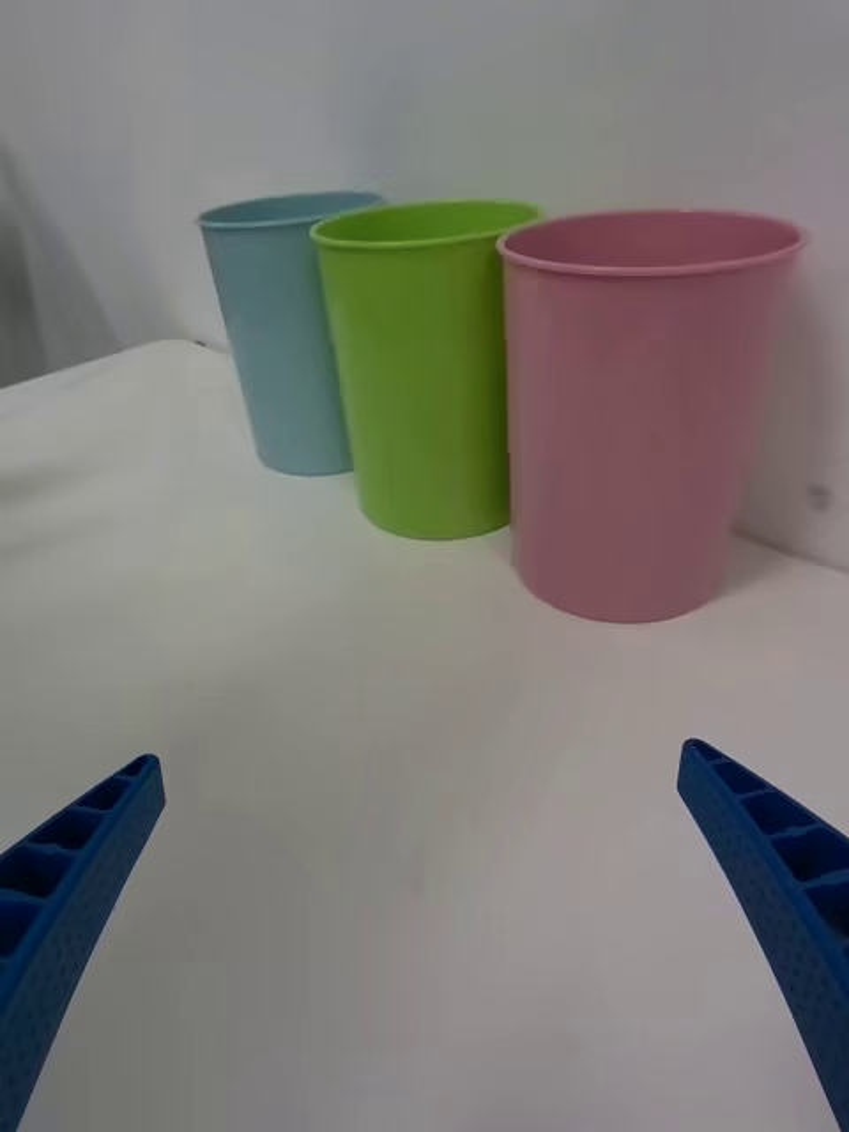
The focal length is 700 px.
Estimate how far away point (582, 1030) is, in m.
0.268
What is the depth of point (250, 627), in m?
0.489
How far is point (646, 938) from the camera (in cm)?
29.4
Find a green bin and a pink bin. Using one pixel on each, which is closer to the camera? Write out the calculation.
Green bin: pixel (427, 370), depth ≈ 47.1 cm
Pink bin: pixel (639, 427), depth ≈ 37.7 cm
Depths: 37.7 < 47.1
Closer: pink bin
